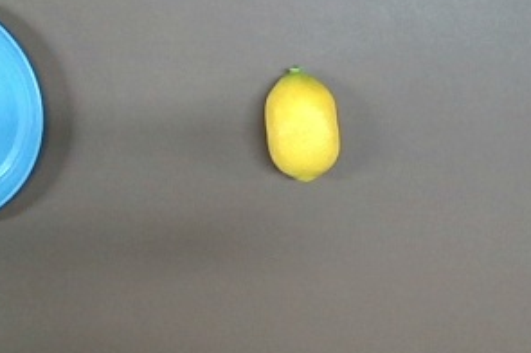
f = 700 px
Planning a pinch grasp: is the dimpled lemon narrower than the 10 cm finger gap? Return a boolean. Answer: true
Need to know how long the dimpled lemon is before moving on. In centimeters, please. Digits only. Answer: 9.3
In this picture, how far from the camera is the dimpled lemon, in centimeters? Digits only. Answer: 53.7
